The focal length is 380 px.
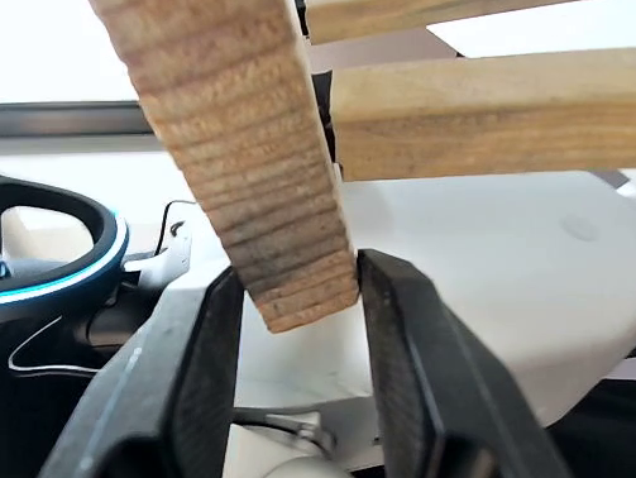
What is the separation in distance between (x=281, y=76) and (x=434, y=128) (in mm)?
34

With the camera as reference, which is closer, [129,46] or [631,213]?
[129,46]

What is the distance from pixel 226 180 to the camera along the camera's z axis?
0.079m

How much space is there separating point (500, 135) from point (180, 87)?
0.207 ft

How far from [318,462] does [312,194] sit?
153 mm

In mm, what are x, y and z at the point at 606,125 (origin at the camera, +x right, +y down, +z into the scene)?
(57, -22, 76)

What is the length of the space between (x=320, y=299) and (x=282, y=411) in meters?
0.106

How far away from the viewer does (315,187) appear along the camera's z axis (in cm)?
8.1

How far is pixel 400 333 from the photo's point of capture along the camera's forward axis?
0.222ft

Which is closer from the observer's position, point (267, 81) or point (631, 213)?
point (267, 81)

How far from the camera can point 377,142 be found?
87 mm

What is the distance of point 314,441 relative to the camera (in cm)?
18.7

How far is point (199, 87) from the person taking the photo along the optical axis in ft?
0.226

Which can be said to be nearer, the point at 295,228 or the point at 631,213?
the point at 295,228

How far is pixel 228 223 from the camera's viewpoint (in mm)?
84

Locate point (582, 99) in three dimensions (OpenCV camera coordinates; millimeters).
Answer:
(50, -27, 73)

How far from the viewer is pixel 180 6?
6.2 centimetres

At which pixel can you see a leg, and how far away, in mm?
[513,110], 75 mm
